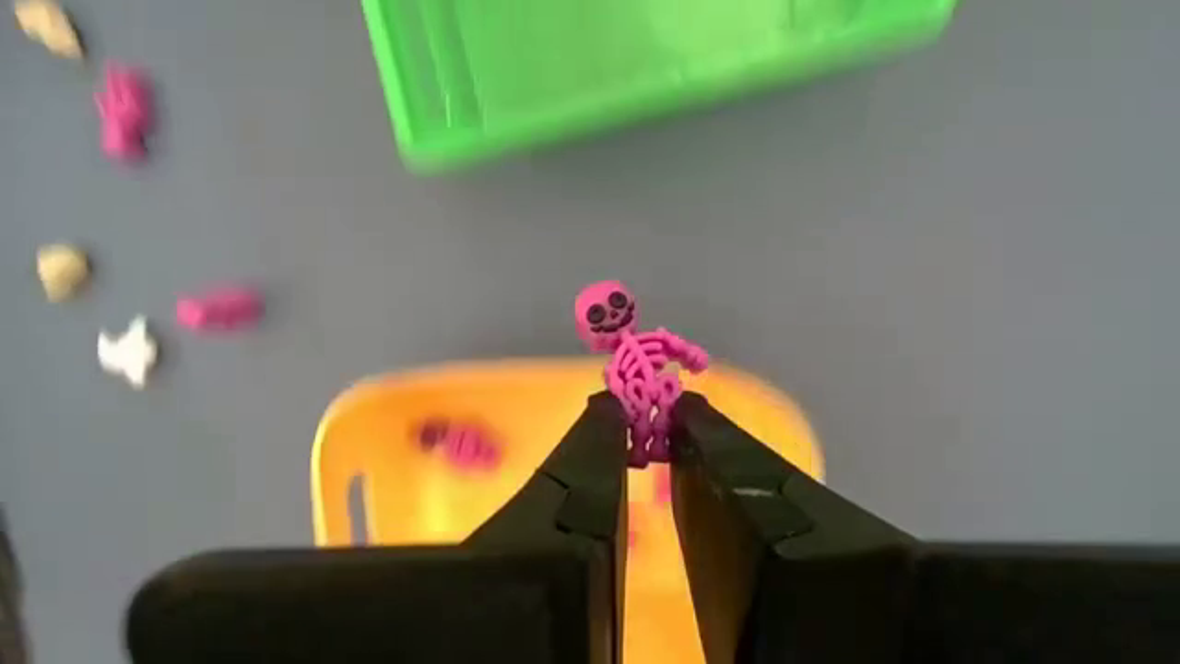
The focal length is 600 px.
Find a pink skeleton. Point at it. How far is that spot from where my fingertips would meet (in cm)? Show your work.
Where the fingertips would meet: at (643, 433), depth: about 10.9 cm
Pink skeleton: at (646, 386), depth: about 10.5 cm
Ahead = object depth - fingertip depth = 10.5 - 10.9 = -0.4 cm
Right of the fingertips: about 0.0 cm
Down from the fingertips: about -0.9 cm
Total distance = sqrt(ahead^2 + right^2 + down^2) = sqrt((-0.4)^2 + 0.0^2 + (-0.9)^2) = 1.0 cm
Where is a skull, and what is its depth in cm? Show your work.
Pixel: (603, 305)
Edge pixels: (606, 281), (606, 351)
Apparent span = 351 - 281 = 70 px
True span: about 1.3 cm
Depth = focal length * true span / apparent span = 600 * 1.3 / 70 = 11.1 cm
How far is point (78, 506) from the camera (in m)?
0.284
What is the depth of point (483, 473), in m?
0.236
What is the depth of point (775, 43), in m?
0.200
